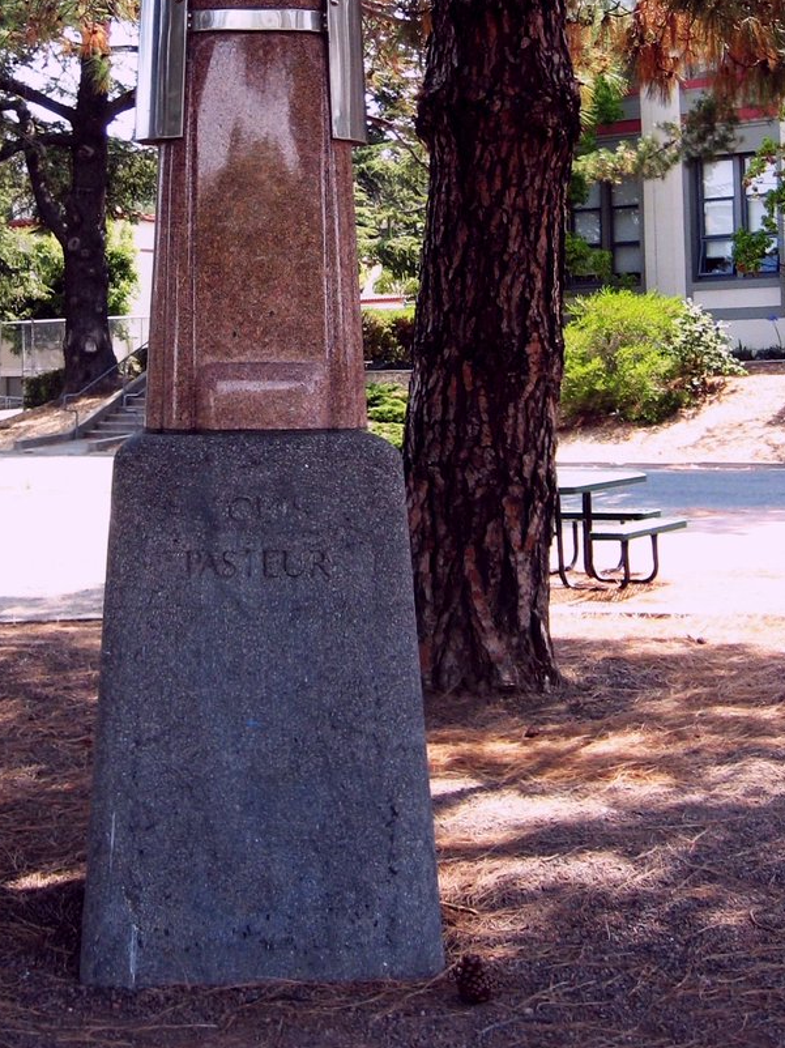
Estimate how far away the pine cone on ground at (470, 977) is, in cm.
362.9
